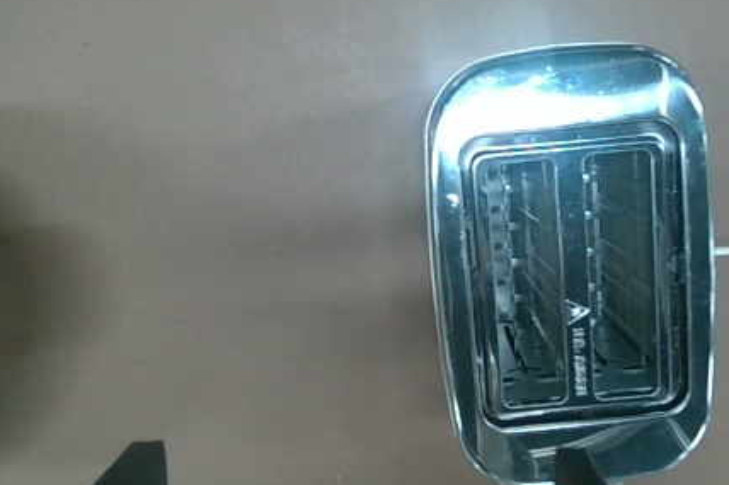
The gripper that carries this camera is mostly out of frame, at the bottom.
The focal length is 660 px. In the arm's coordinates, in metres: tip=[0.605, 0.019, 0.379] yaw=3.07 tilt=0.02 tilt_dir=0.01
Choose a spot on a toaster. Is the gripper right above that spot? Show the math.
Toaster: at (576, 264)
Where the gripper would land: (402, 239)
Offset right in the image ≈ 0.102 m
Offset up in the image ≈ 0.010 m, after correcting for the viewing angle (in raw pixels, the point is below the landing spot)
Image right, in the arm's axes = (cos(yaw), sin(yaw)) = (cos(3.07), sin(3.07)) = (-0.997, 0.072)
Image up, in the arm's axes = (-sin(yaw), cos(yaw)) = (-0.072, -0.997)
Move = offset right × image right + offset up × image up = 0.102 × (-0.997, 0.072) + 0.010 × (-0.072, -0.997) = (-0.102, -0.003) m
New position = tip + move = (0.605, 0.019) + (-0.102, -0.003) = (0.503, 0.016) m
Length of the move = √((-0.102)² + (-0.003)²) = 0.102 m
Lined up (within 0.02 m)? 0.102 ≥ 0.02, so no
